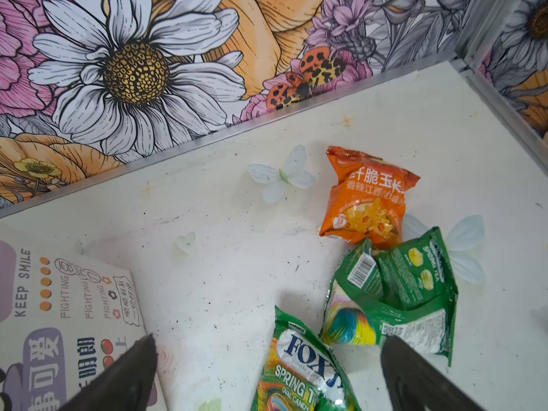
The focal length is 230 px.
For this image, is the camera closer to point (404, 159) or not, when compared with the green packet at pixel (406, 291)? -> No
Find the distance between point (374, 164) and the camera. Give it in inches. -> Approximately 11.3 inches
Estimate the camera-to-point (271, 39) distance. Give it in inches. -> Approximately 14.3 inches
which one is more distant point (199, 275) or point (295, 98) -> Point (295, 98)
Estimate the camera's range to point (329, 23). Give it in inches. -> Approximately 14.5 inches
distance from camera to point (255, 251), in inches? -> Approximately 13.3 inches
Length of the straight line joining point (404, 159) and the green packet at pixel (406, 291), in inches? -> Approximately 8.3 inches
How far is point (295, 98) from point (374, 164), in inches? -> Approximately 9.6 inches
